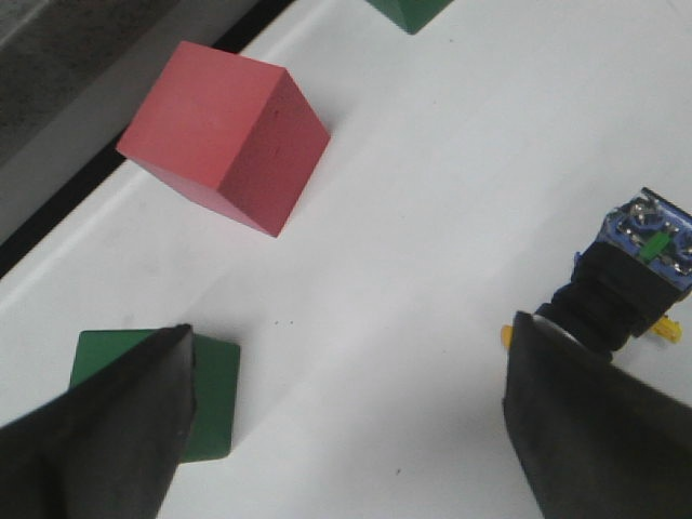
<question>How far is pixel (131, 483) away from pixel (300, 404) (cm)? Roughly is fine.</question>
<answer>~15 cm</answer>
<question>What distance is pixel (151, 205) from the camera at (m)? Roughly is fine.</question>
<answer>~0.30 m</answer>
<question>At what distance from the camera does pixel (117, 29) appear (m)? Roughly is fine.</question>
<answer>~0.25 m</answer>
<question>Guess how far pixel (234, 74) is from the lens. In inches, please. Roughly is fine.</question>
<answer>~9 in</answer>
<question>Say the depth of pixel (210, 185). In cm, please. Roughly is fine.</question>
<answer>~21 cm</answer>
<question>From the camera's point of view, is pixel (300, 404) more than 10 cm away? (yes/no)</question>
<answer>Yes</answer>
